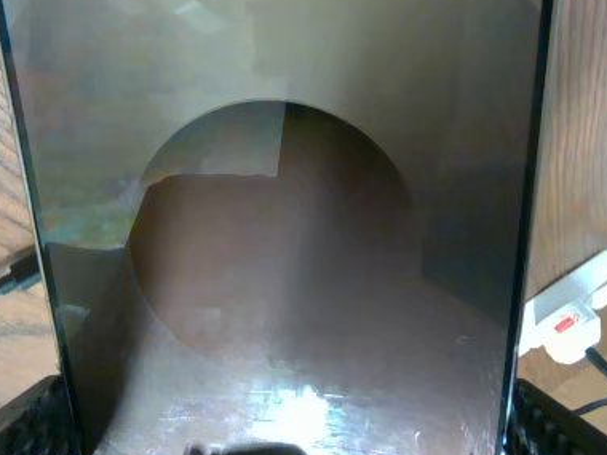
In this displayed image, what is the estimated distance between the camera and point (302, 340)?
0.269 ft

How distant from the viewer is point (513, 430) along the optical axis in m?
0.085

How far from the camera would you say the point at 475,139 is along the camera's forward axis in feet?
0.233

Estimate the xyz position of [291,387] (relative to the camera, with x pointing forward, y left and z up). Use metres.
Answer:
(0.085, 0.002, -0.026)

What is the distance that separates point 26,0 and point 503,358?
8.6 cm

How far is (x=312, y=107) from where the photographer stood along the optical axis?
7.1 cm

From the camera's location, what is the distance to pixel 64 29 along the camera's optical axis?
6.8 centimetres

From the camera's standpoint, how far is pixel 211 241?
0.253ft

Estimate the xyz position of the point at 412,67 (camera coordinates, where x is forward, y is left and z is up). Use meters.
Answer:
(0.069, -0.015, 0.021)

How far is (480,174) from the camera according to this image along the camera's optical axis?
0.072 m

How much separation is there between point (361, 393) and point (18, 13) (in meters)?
0.075

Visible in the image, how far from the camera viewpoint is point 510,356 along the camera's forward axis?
0.269 ft

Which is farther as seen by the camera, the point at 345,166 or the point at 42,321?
the point at 42,321

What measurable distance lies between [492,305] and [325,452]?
1.52 inches

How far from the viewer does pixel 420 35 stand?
68 mm

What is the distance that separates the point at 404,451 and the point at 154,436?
0.043m

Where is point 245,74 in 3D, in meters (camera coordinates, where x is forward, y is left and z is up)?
(0.069, 0.008, 0.021)

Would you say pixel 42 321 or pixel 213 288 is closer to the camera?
pixel 213 288

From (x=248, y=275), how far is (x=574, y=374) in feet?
2.914

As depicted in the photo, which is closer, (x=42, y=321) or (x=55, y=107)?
(x=55, y=107)

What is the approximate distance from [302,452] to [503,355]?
0.038 metres
